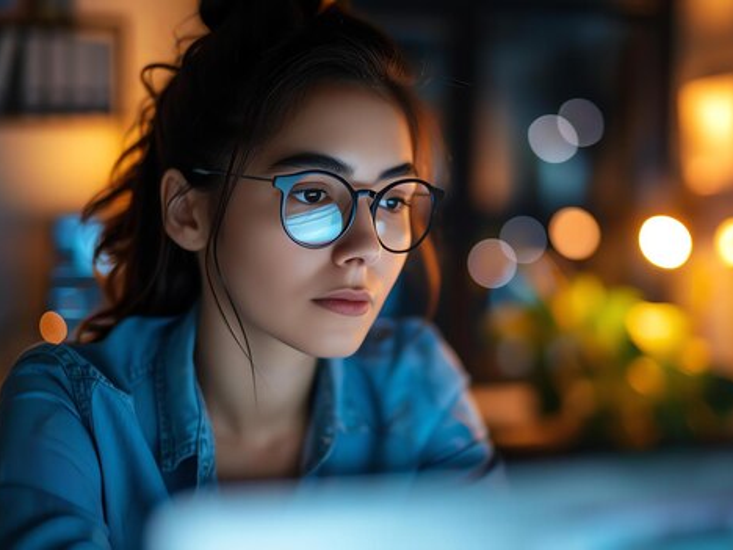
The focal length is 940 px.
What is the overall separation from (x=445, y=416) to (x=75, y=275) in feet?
9.02

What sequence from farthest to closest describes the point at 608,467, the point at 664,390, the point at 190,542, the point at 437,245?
the point at 664,390
the point at 437,245
the point at 608,467
the point at 190,542

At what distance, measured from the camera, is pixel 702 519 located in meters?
0.35

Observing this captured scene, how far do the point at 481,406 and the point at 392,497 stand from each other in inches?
150

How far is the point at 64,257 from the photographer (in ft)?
12.0

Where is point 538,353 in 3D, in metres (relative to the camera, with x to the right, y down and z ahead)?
(0.67, 0.30, 3.61)

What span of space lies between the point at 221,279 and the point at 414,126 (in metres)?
0.28

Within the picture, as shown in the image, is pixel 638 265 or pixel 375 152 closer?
pixel 375 152

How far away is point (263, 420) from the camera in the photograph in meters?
1.10

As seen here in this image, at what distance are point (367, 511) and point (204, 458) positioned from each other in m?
0.71

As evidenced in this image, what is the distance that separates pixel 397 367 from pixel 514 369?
3039 millimetres

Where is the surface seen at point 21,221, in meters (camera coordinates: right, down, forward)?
(-1.37, -0.21, 3.78)

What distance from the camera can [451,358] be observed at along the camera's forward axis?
1258 mm

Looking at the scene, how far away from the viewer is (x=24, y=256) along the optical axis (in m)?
3.76

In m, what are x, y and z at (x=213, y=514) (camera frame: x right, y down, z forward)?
(-0.05, 0.08, 0.32)

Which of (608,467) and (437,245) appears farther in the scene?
(437,245)

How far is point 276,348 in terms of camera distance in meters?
1.07

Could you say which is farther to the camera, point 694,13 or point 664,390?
point 694,13

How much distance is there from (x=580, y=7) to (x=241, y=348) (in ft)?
11.8

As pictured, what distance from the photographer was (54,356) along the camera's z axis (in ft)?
3.26

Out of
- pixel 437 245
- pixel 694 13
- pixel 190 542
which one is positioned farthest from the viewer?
pixel 694 13

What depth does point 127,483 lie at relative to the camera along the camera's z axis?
0.98 metres

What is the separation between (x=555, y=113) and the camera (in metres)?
4.27
